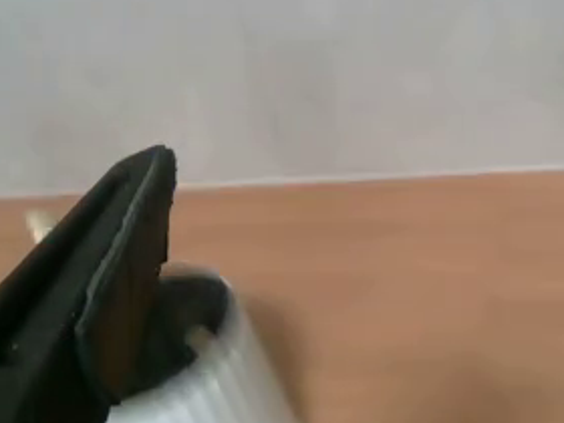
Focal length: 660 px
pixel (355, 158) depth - 91 centimeters
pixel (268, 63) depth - 86 centimeters
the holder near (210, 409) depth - 44 centimeters
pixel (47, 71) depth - 99 centimeters
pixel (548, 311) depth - 63 centimeters
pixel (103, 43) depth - 92 centimeters
